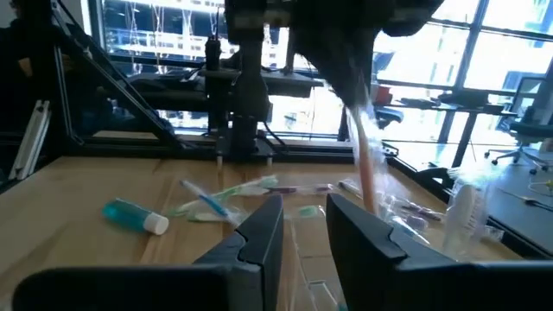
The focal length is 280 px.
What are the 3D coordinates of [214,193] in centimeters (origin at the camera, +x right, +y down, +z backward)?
(-10.3, 5.9, -43.2)

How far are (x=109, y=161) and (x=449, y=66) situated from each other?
4153 mm

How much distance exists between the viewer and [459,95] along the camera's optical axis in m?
2.752

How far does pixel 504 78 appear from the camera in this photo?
373.8 centimetres

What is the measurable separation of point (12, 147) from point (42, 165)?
0.293 feet

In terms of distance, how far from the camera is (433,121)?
3505mm

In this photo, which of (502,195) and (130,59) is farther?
(130,59)

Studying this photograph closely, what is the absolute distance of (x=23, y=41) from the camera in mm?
471

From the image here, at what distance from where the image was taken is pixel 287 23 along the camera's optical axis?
219mm

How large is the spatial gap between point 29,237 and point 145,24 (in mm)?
3409

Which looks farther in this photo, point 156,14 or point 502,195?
point 156,14

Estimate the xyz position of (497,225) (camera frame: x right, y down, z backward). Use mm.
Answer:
(329, 106, -422)

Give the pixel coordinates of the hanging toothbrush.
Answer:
(367, 168)

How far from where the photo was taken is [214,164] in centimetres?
58.5

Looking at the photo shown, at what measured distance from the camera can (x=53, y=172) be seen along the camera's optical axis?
1.572ft

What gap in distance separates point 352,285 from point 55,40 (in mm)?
623

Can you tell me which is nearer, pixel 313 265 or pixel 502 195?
pixel 313 265

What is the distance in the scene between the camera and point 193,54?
3284mm
